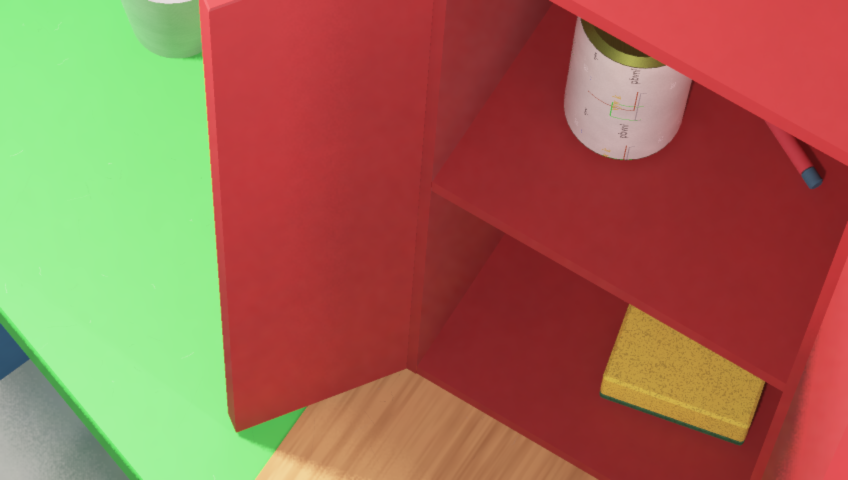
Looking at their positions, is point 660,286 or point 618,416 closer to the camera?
point 660,286

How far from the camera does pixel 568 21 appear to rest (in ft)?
5.94

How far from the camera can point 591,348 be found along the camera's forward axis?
2036 millimetres

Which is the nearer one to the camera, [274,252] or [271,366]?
[274,252]

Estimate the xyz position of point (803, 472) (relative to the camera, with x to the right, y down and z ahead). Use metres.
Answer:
(0.188, 0.115, 1.611)

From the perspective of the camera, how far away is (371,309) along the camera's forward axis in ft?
6.29

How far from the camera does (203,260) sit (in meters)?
2.07

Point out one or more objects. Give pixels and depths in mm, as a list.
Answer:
- sponge [679,380]: 1993 mm

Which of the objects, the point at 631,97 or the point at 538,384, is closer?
the point at 631,97

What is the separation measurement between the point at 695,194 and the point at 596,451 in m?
0.29

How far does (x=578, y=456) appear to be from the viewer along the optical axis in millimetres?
2007

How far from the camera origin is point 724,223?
69.49 inches

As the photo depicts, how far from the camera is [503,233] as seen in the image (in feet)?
6.76

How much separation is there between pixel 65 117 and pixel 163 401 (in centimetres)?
20.7

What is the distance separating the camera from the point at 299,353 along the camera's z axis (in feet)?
6.35

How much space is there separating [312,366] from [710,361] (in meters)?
0.25

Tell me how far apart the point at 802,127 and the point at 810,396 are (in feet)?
0.68

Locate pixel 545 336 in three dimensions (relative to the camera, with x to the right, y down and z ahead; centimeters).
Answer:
(7.6, 6.1, 203.8)
